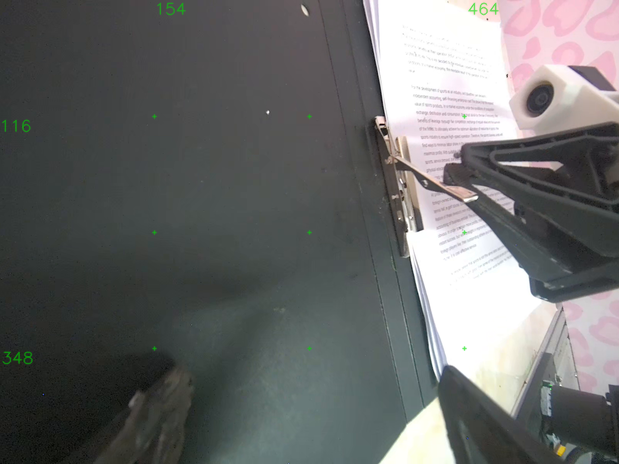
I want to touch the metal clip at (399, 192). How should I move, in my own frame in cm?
It needs 6.7 centimeters to the right, 2.5 centimeters up and 12.3 centimeters forward.
